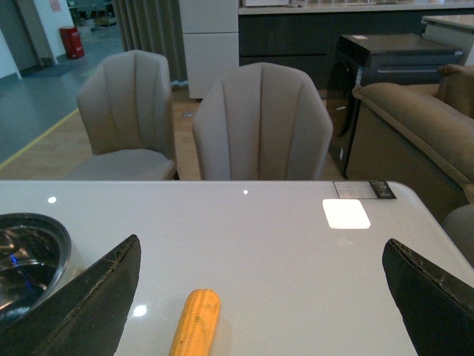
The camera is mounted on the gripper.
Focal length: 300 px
Distance from the claw tips to the corn is estimated at thirteen inches.
